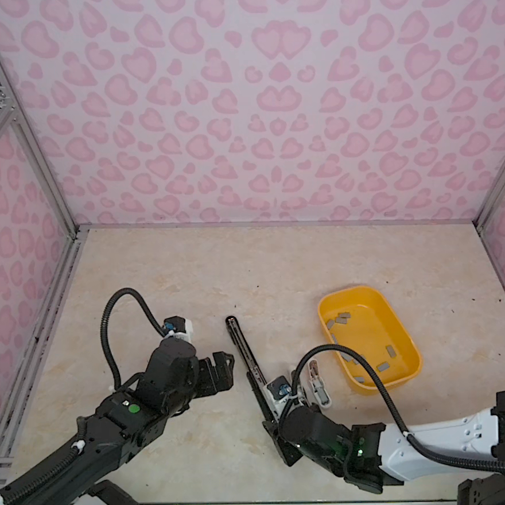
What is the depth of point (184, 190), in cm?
118.1
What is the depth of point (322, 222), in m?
1.267
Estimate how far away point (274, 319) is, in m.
1.031
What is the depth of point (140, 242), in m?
1.205
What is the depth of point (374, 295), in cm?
100.3
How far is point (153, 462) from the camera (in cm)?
83.5
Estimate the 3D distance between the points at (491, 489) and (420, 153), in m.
0.785
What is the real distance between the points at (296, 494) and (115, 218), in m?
0.869
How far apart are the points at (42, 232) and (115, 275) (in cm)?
22.6
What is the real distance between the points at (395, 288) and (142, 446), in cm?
74.6
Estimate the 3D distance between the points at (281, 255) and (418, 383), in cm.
46.5
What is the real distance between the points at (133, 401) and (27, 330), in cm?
60.0
